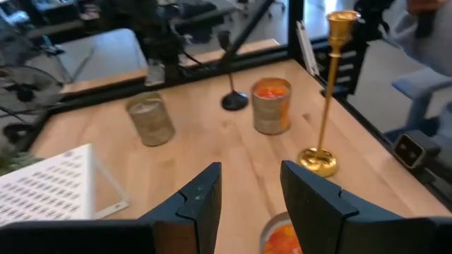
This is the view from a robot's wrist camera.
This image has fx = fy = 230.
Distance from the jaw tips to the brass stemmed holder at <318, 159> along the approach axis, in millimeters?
Close to 251 mm.
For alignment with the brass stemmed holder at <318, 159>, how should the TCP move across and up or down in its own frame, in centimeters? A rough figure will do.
Shift 14 cm right and 13 cm down.
